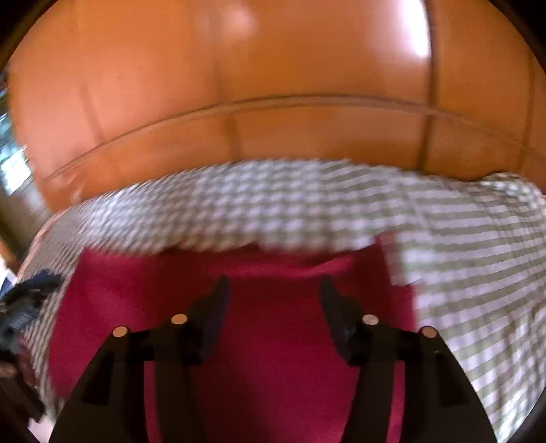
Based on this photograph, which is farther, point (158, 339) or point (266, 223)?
point (266, 223)

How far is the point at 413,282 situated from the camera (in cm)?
19.6

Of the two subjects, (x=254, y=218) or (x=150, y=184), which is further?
(x=150, y=184)

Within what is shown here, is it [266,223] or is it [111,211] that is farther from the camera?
[111,211]

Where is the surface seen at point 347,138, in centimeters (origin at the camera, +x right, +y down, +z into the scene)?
(14.8, -17.7, 36.8)

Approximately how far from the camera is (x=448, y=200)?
0.270 meters

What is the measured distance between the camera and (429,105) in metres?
0.273

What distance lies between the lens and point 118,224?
373mm

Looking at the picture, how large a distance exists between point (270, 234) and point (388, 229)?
6.40 inches

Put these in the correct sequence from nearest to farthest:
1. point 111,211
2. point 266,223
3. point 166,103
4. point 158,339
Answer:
1. point 158,339
2. point 266,223
3. point 166,103
4. point 111,211

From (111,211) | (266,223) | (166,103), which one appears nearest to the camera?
(266,223)

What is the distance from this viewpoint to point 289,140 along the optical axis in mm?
390

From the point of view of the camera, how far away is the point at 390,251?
23.2 cm

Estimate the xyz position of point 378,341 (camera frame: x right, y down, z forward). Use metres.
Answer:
(0.040, 0.042, 0.063)

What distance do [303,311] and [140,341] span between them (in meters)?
0.152

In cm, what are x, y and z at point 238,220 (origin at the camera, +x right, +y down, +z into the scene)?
(-4.9, -1.3, 31.3)

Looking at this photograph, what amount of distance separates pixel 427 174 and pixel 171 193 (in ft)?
1.703

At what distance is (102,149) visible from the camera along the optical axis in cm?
43.2

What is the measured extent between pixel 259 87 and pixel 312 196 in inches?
8.76

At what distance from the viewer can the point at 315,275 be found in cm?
21.3

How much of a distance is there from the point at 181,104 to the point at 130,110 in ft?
0.482

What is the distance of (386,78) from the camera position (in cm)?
26.2

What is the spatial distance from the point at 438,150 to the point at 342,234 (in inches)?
13.16
